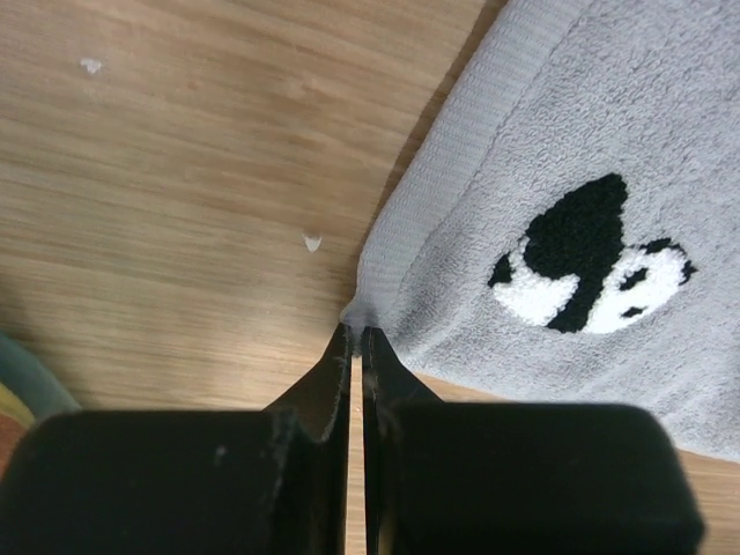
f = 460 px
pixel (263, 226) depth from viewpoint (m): 0.12
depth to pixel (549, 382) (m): 0.18
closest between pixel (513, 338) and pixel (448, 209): pixel (448, 209)
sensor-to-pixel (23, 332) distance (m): 0.14
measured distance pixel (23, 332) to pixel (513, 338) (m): 0.16
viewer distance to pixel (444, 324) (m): 0.15
